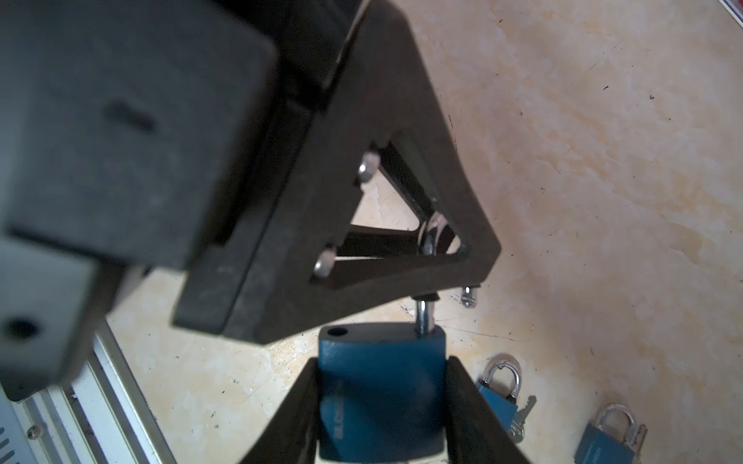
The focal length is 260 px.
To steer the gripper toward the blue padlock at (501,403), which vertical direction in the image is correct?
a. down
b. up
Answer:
a
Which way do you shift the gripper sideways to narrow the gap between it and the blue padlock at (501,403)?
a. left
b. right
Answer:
b
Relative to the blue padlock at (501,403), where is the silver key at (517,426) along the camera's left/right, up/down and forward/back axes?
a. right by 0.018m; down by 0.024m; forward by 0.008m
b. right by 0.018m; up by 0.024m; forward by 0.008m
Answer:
a
